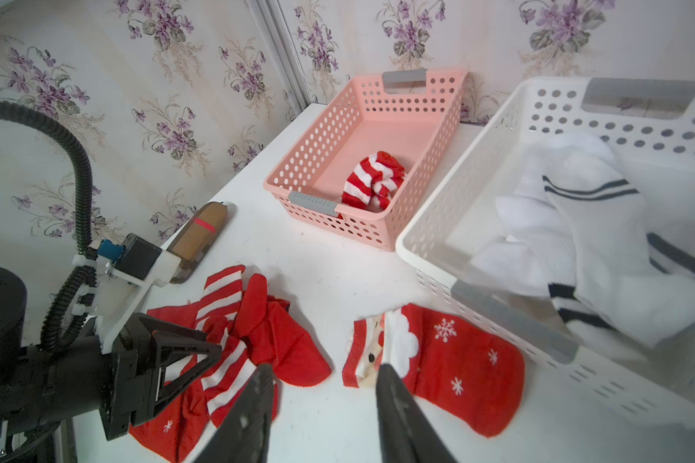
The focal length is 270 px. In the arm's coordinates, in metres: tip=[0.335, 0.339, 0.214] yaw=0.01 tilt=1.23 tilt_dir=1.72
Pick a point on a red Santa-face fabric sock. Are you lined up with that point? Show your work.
Red Santa-face fabric sock: pixel (462, 368)
Spot straight below the gripper: (402, 447)
Gap right in the image ≈ 0.066 m
Gap up in the image ≈ 0.051 m
Image right, in the arm's axes = (cos(yaw), sin(yaw)) = (cos(0.01), sin(0.01)) = (1.000, 0.010)
Image up, in the arm's axes = (-sin(yaw), cos(yaw)) = (-0.010, 1.000)
Move = gap right × image right + gap up × image up = 0.066 × (1.000, 0.010) + 0.051 × (-0.010, 1.000) = (0.065, 0.052) m
Goal = tip + move = (0.335, 0.339) + (0.065, 0.052) = (0.400, 0.391) m
Distance to move = √(0.065² + 0.052²) = 0.083 m
Lined up (within 0.02 m)? 0.083 ≥ 0.02, so no
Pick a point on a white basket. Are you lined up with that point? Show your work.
White basket: pixel (454, 225)
Spot straight below the gripper: (402, 447)
Gap right in the image ≈ 0.106 m
Gap up in the image ≈ 0.205 m
Image right, in the arm's axes = (cos(yaw), sin(yaw)) = (cos(0.01), sin(0.01)) = (1.000, 0.010)
Image up, in the arm's axes = (-sin(yaw), cos(yaw)) = (-0.010, 1.000)
Move = gap right × image right + gap up × image up = 0.106 × (1.000, 0.010) + 0.205 × (-0.010, 1.000) = (0.104, 0.206) m
Goal = tip + move = (0.335, 0.339) + (0.104, 0.206) = (0.439, 0.545) m
Distance to move = √(0.104² + 0.206²) = 0.231 m
Lined up (within 0.02 m)? 0.231 ≥ 0.02, so no
